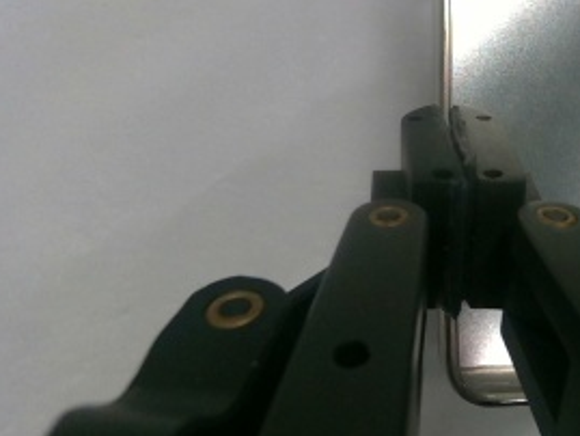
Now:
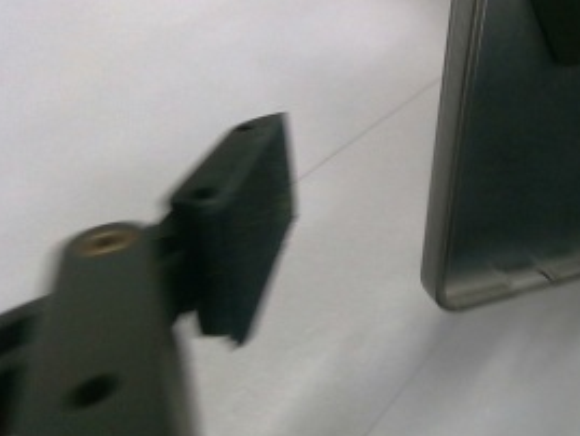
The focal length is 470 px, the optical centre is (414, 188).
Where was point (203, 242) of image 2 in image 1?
on the gripper
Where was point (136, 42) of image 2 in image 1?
out of view
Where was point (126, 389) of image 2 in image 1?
on the gripper
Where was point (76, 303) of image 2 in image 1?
on the gripper
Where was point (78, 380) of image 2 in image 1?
on the gripper
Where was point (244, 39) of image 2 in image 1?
out of view
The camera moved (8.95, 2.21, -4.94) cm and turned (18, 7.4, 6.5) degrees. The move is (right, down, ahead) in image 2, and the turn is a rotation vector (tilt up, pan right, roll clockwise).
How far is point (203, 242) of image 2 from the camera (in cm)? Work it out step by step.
Match in image 1: it moves with the camera, so can't triangulate
Depth by eye ≈ 7.8 cm
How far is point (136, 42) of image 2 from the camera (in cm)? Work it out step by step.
Match in image 1: out of view, so can't triangulate
Depth by eye ≈ 23.2 cm
